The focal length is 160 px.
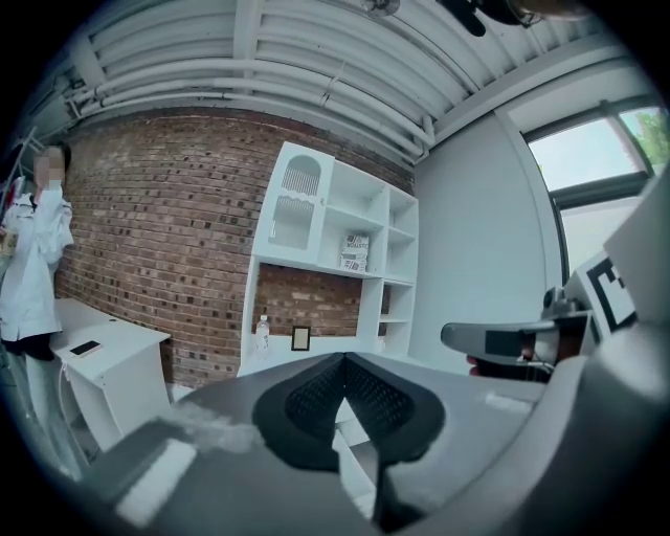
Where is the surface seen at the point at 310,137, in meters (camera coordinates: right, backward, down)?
(-0.234, -1.093, -1.122)

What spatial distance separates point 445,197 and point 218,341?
80.47 inches

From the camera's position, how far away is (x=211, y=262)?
0.811 metres

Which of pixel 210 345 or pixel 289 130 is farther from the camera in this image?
pixel 289 130

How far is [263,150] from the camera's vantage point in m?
0.946

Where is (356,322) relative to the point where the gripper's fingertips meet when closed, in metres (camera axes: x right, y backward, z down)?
(0.131, -1.046, 0.347)

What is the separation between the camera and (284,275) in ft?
3.199

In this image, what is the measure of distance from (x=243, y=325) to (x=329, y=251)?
2.139 feet

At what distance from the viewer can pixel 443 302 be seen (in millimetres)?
1096

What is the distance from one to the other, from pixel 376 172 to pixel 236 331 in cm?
170.0

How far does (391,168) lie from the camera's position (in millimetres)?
1398

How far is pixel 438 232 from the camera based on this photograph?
1.216 m

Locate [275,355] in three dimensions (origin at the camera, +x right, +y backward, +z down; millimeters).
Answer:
(-341, -771, 468)

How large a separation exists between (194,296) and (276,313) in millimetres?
532

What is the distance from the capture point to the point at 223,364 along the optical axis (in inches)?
30.96

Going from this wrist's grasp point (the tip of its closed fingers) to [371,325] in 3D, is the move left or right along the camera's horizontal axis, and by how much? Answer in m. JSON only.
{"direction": "right", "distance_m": 0.194}

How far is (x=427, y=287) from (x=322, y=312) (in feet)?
2.980

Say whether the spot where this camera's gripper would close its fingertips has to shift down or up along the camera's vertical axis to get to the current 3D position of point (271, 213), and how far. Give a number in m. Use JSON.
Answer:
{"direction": "up", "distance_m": 0.316}

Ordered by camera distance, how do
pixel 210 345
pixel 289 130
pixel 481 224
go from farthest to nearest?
pixel 289 130 > pixel 481 224 > pixel 210 345

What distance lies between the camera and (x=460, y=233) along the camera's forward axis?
103.1cm

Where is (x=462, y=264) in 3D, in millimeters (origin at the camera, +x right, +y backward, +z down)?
(924, -1000, -44)

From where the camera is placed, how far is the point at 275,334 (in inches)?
36.61

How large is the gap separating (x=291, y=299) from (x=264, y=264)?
28.4cm

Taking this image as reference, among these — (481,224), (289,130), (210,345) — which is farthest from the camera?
(289,130)

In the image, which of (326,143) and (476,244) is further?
(326,143)

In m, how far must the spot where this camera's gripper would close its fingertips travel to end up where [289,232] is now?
0.673

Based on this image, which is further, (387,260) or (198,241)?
(387,260)
